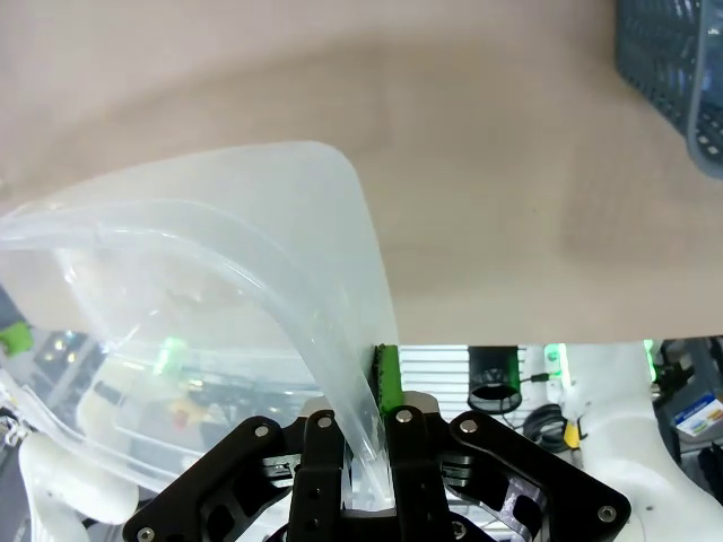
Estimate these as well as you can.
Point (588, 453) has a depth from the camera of 42.1cm.
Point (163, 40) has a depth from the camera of 25.6cm.
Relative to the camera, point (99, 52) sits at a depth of 26.5cm.
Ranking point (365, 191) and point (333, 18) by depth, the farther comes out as point (365, 191).
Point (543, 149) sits 27.1cm from the camera.
